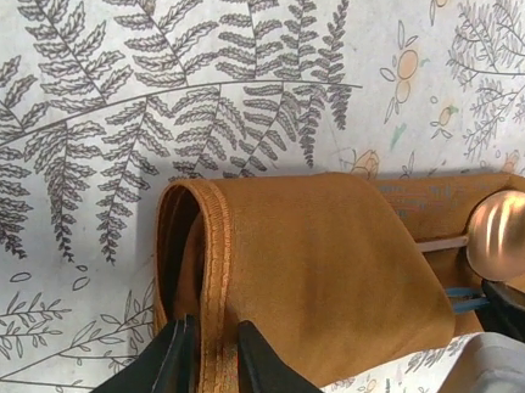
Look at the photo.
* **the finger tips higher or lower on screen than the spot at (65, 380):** higher
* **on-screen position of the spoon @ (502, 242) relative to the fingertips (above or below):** above
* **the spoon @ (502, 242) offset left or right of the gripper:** right 14.7 cm
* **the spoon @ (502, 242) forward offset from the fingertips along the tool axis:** 9.7 cm
